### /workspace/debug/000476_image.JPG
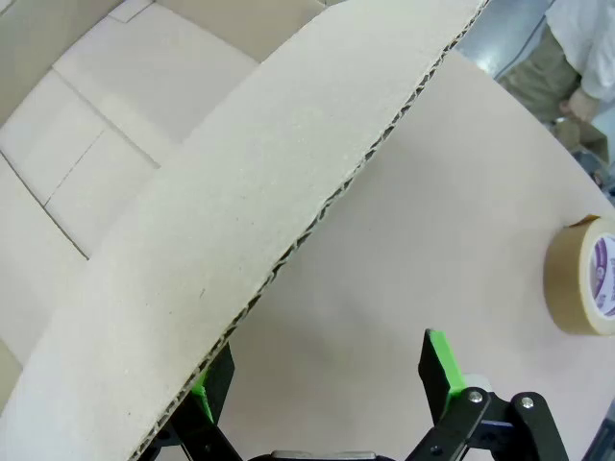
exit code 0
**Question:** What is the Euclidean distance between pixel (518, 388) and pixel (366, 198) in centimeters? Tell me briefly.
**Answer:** Best guess: 22.1 cm.

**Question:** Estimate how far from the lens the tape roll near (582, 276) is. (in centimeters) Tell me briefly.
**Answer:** Estimated at 22.6 cm.

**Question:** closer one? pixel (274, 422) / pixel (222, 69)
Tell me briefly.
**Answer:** Pixel (274, 422) is nearer.

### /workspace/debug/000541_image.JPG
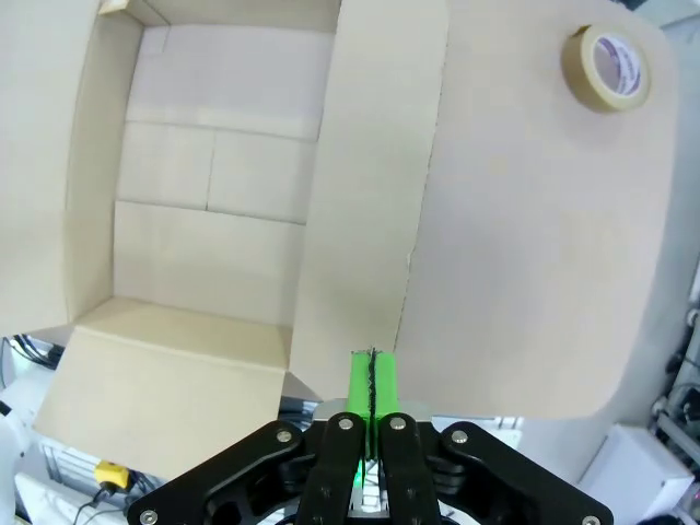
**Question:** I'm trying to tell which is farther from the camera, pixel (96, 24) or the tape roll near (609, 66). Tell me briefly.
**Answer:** That's the tape roll near (609, 66).

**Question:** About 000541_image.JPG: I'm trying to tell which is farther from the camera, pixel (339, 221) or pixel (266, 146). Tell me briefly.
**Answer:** It would be pixel (266, 146).

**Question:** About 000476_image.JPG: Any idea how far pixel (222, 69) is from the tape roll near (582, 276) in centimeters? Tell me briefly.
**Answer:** Roughly 35.5 cm.

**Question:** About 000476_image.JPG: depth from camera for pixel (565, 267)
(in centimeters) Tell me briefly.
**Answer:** Looks like 24.6 cm.

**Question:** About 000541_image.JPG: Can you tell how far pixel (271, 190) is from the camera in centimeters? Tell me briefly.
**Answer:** Approximately 42.1 cm.

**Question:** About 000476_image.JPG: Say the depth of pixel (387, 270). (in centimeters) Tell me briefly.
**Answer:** Depth: 25.9 cm.

